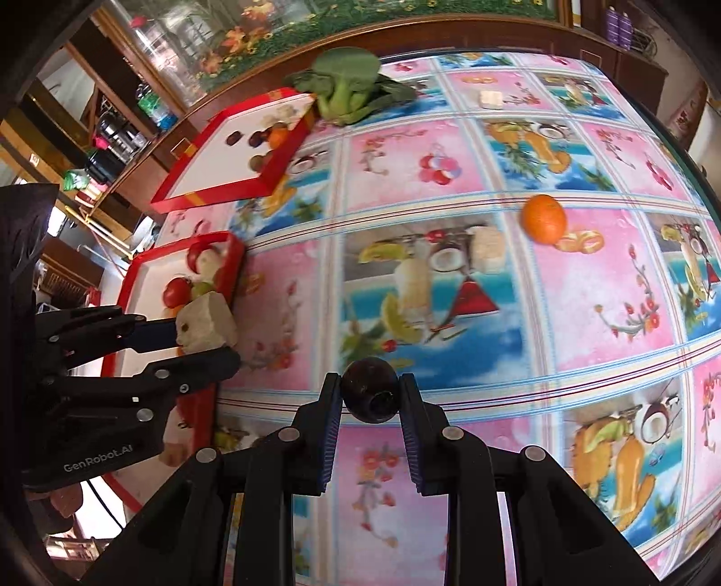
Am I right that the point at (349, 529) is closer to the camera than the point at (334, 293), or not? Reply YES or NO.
YES.

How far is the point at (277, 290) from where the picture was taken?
About 22.5 centimeters.

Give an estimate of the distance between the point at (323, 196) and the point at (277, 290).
Roughly 10.3 centimeters.

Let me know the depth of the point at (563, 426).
About 12.9 centimeters.

